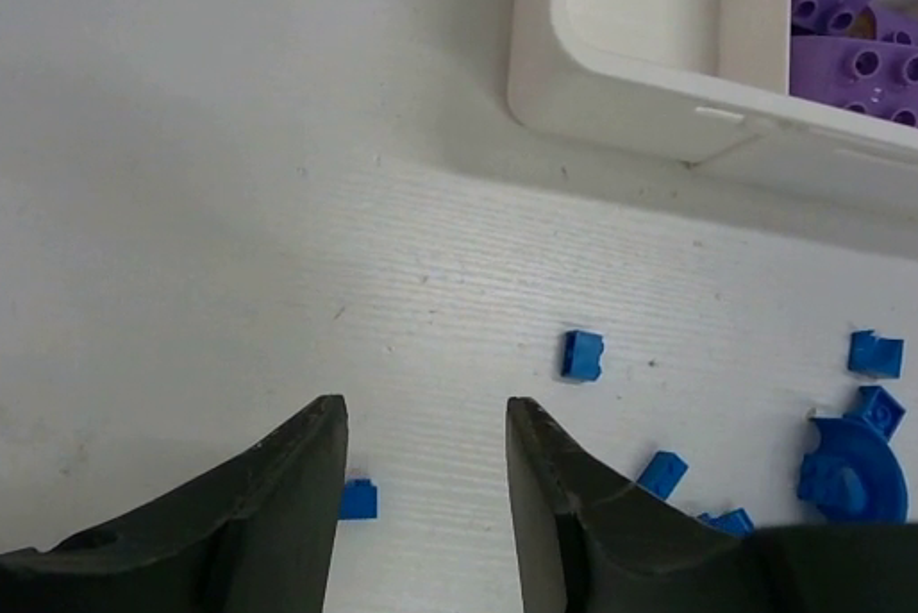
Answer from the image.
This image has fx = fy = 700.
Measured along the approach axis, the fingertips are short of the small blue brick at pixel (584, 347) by 6 cm.
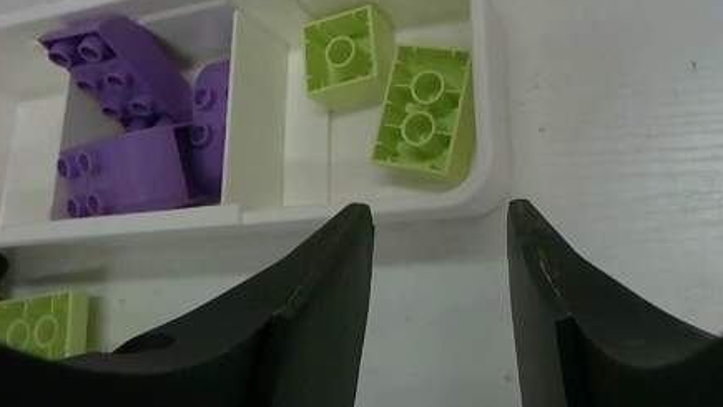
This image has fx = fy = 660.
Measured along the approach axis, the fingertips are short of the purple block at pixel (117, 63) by 11 cm.
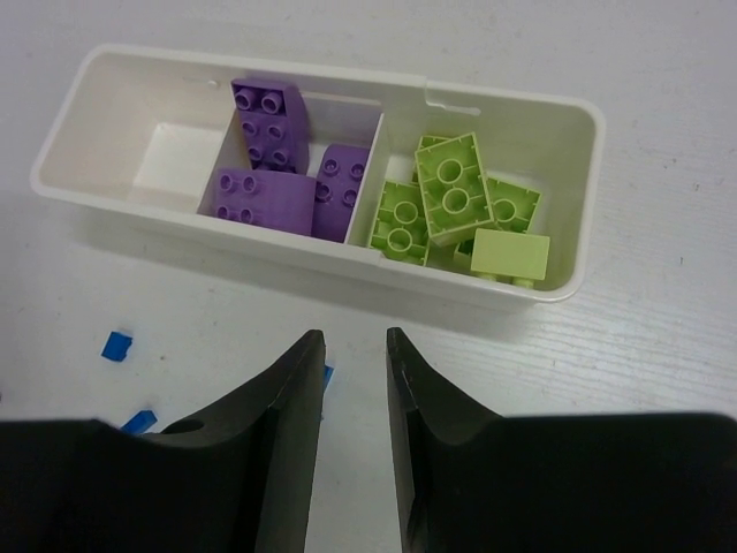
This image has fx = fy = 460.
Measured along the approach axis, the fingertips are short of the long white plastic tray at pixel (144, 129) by 19 cm.
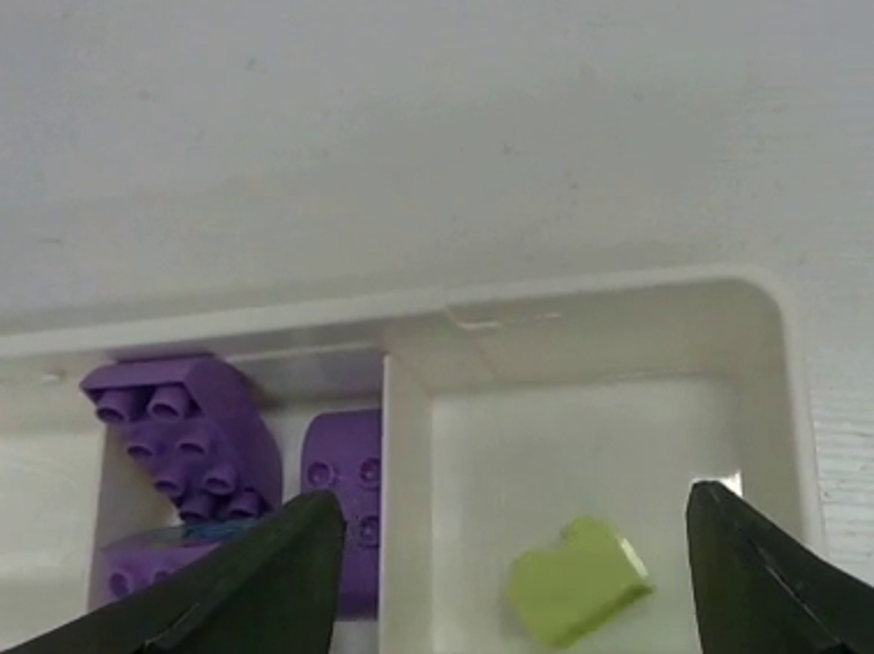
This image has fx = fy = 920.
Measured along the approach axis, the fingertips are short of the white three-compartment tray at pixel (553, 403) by 9 cm.
